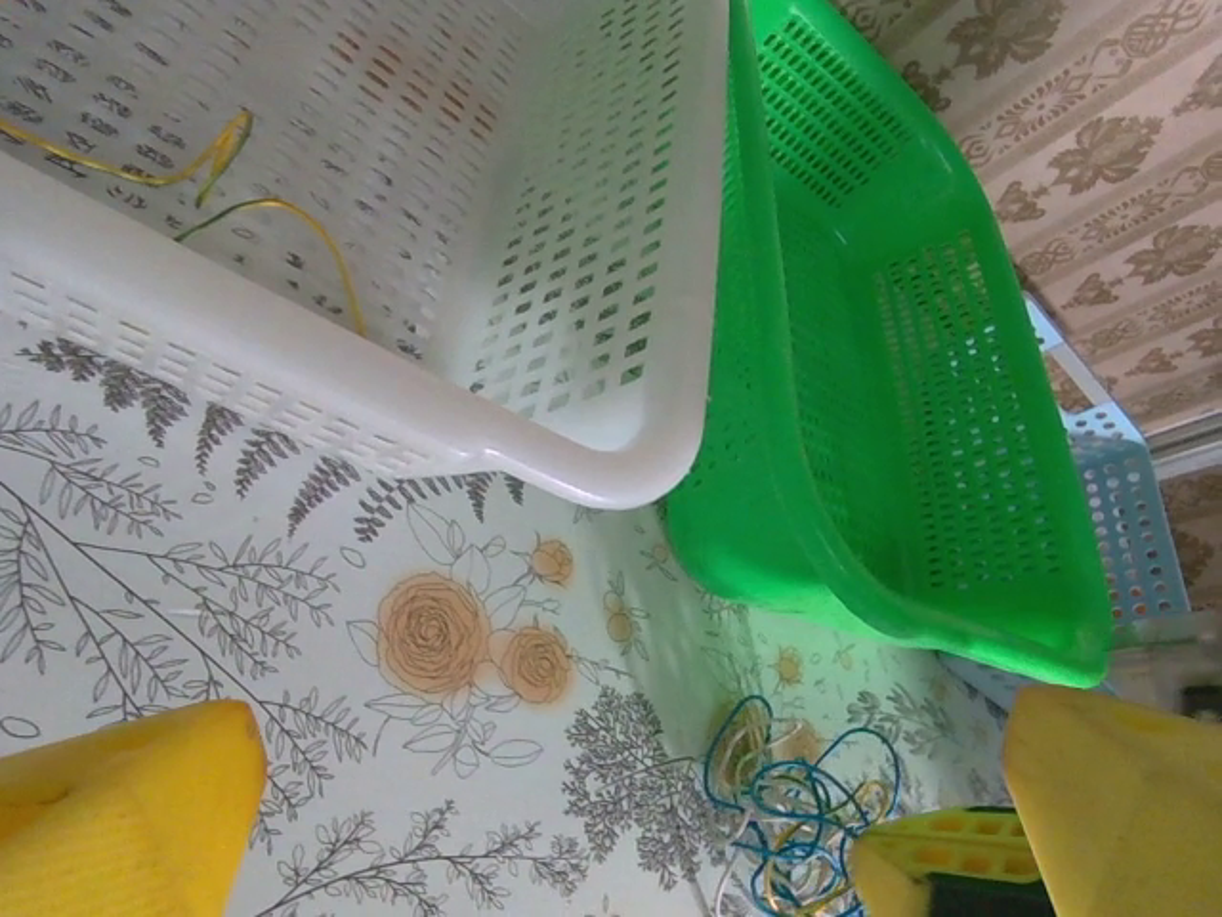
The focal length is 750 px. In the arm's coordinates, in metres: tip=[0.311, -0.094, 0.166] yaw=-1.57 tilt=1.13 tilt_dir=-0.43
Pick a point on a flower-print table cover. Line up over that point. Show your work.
Flower-print table cover: pixel (482, 667)
Spot straight below the gripper: (257, 810)
Offset right in the image ≈ 0.062 m
Offset up in the image ≈ 0.046 m
Image right, in the arm's axes = (cos(yaw), sin(yaw)) = (cos(-1.57), sin(-1.57)) = (0.001, -1.000)
Image up, in the arm's axes = (-sin(yaw), cos(yaw)) = (1.000, 0.001)
Move = offset right × image right + offset up × image up = 0.062 × (0.001, -1.000) + 0.046 × (1.000, 0.001) = (0.046, -0.062) m
Target = tip + move = (0.311, -0.094) + (0.046, -0.062) = (0.357, -0.156) m
Length of the move = √(0.046² + (-0.062)²) = 0.077 m
Lined up already (within 0.02 m)? 0.077 ≥ 0.02, so no
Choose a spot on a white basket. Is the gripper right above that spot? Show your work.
White basket: pixel (506, 163)
Spot straight below the gripper: (257, 810)
Offset right in the image ≈ 0.044 m
Offset up in the image ≈ 0.266 m
Image right, in the arm's axes = (cos(yaw), sin(yaw)) = (cos(-1.57), sin(-1.57)) = (0.001, -1.000)
Image up, in the arm's axes = (-sin(yaw), cos(yaw)) = (1.000, 0.001)
Move = offset right × image right + offset up × image up = 0.044 × (0.001, -1.000) + 0.266 × (1.000, 0.001) = (0.266, -0.044) m
Target = tip + move = (0.311, -0.094) + (0.266, -0.044) = (0.577, -0.138) m
Length of the move = √(0.266² + (-0.044)²) = 0.270 m
Lined up (within 0.02 m)? 0.270 ≥ 0.02, so no
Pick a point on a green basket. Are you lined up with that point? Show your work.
Green basket: pixel (881, 486)
Spot straight below the gripper: (257, 810)
Offset right in the image ≈ 0.322 m
Offset up in the image ≈ 0.193 m
Image right, in the arm's axes = (cos(yaw), sin(yaw)) = (cos(-1.57), sin(-1.57)) = (0.001, -1.000)
Image up, in the arm's axes = (-sin(yaw), cos(yaw)) = (1.000, 0.001)
Move = offset right × image right + offset up × image up = 0.322 × (0.001, -1.000) + 0.193 × (1.000, 0.001) = (0.193, -0.322) m
Target = tip + move = (0.311, -0.094) + (0.193, -0.322) = (0.504, -0.416) m
Length of the move = √(0.193² + (-0.322)²) = 0.375 m
Lined up (within 0.02 m)? 0.375 ≥ 0.02, so no
